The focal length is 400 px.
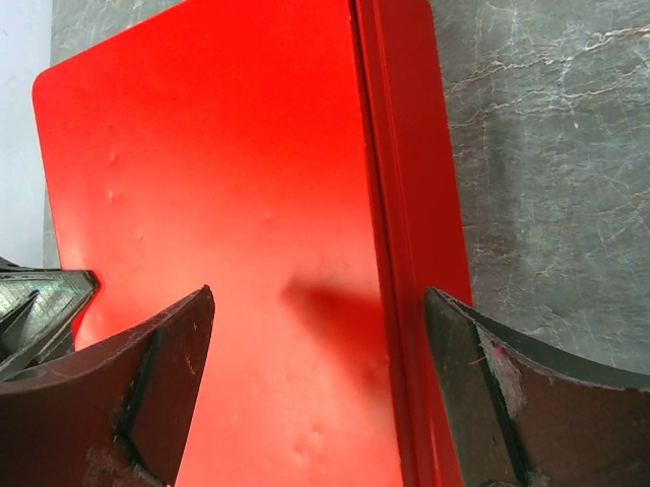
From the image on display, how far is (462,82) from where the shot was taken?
7.61 inches

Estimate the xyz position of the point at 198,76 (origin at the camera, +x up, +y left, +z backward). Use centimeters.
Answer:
(7.7, 5.7, -18.1)

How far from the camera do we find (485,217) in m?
0.188

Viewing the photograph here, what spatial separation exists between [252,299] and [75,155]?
136mm

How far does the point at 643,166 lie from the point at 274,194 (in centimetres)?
14.4

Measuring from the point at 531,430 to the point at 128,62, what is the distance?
0.725 ft

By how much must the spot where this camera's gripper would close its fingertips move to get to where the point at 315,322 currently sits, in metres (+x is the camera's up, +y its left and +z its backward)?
(-0.011, 0.001, -0.013)

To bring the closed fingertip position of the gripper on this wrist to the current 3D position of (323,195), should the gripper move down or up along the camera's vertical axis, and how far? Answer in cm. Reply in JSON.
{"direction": "up", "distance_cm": 4.0}

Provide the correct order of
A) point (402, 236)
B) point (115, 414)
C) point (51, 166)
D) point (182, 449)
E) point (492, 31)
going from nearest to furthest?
point (115, 414), point (182, 449), point (402, 236), point (492, 31), point (51, 166)

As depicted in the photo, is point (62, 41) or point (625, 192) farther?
point (62, 41)

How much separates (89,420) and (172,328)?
40 millimetres

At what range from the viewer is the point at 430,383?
5.83 inches

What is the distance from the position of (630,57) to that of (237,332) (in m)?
0.196

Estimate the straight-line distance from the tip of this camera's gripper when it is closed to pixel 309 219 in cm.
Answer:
3.3

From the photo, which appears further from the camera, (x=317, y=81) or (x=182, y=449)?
(x=317, y=81)

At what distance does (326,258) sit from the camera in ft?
0.518

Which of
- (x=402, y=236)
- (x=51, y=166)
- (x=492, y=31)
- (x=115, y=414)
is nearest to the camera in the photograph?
(x=115, y=414)

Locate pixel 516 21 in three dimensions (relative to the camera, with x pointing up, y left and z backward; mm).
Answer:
(101, -87, -177)

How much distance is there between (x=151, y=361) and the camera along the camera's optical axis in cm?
9.6

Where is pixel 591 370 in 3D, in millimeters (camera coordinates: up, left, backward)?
(-24, -51, -75)

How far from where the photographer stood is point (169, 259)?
200 millimetres

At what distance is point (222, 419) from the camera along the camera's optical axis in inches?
7.50

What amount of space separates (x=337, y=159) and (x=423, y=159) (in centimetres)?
4.3

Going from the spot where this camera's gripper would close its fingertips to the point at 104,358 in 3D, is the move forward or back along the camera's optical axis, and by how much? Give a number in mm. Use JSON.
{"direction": "back", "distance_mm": 64}

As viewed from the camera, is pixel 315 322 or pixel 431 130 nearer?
pixel 315 322

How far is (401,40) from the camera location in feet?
0.570

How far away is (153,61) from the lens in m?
0.189
